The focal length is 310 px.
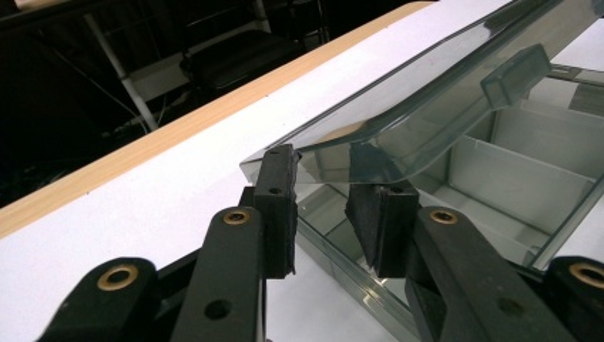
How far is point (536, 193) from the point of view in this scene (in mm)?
148

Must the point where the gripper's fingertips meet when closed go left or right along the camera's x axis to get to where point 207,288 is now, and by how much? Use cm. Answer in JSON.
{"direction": "left", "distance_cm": 2.7}

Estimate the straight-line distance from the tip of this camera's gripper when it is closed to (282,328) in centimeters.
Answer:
8.3

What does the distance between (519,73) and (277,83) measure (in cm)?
34.7

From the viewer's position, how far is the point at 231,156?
0.272m

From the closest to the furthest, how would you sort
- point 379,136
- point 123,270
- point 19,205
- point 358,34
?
1. point 123,270
2. point 379,136
3. point 19,205
4. point 358,34

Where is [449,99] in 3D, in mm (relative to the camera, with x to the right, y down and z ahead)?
(42, -20, 87)

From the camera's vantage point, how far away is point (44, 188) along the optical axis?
0.332m

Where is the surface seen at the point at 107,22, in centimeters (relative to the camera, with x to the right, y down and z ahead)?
(-77.4, -59.5, 122.6)

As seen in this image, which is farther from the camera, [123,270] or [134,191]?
[134,191]

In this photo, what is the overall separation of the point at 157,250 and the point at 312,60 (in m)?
0.341

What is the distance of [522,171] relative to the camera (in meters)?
0.148

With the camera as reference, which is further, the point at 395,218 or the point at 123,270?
the point at 395,218

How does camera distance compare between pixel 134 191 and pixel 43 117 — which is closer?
pixel 134 191

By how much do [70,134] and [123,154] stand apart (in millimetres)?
1477

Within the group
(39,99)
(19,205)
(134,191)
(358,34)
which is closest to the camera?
(134,191)

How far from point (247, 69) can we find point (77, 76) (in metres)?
0.888

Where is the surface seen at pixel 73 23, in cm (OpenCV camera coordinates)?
(-94.1, -60.9, 126.7)

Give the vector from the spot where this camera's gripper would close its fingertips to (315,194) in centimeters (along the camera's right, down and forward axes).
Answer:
(0.0, 1.0, 10.0)

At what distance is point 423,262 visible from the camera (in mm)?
72

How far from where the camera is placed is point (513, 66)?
0.094m

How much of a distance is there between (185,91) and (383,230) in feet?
6.432

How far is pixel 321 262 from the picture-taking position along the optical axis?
0.166 m

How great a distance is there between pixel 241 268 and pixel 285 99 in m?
0.288

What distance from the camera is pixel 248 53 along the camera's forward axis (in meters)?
1.112

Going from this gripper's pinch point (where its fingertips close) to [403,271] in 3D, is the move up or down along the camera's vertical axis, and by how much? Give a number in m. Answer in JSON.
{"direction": "down", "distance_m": 0.021}

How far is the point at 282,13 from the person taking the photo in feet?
4.978
